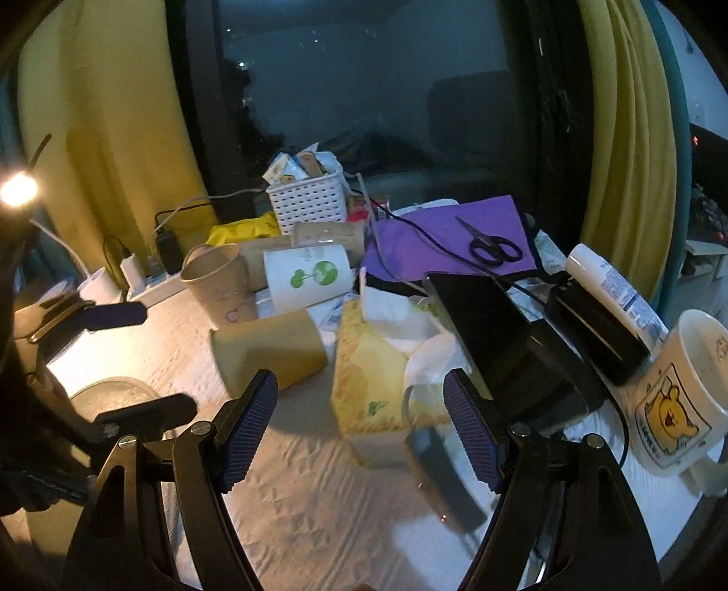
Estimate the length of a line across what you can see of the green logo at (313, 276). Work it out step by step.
Physical size ~ 4.8 cm
Endpoints: (290, 284), (337, 269)
Size in pixels = sqrt((337 - 290)**2 + (284 - 269)**2) = 49 px
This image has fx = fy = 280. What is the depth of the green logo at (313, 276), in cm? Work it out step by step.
Distance from the camera = focal length * physical size / size in pixels = 280 * 4.8 / 49 = 27.4 cm
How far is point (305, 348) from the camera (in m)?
0.198
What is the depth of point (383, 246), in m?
0.328
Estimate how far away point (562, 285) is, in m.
0.214
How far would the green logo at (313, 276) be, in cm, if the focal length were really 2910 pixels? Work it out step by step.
Distance from the camera = focal length * physical size / size in pixels = 2910 * 4.8 / 49 = 285.1 cm
